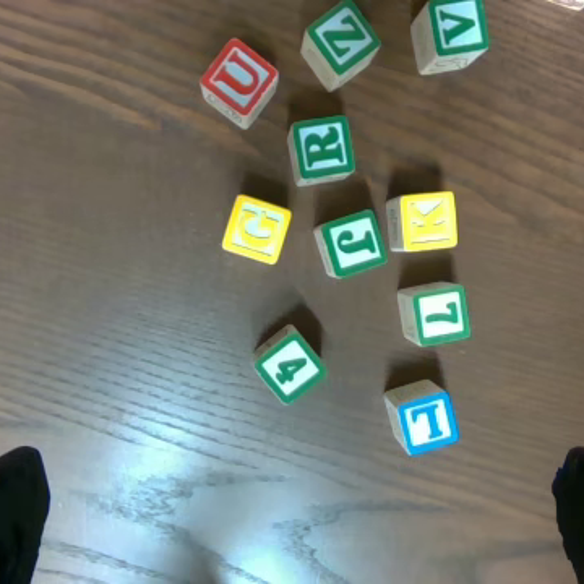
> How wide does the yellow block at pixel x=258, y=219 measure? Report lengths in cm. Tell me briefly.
Roughly 3.0 centimeters.
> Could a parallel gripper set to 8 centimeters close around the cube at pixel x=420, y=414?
Yep.
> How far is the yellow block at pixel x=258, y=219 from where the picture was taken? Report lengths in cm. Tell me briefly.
The depth is 27.6 centimeters.
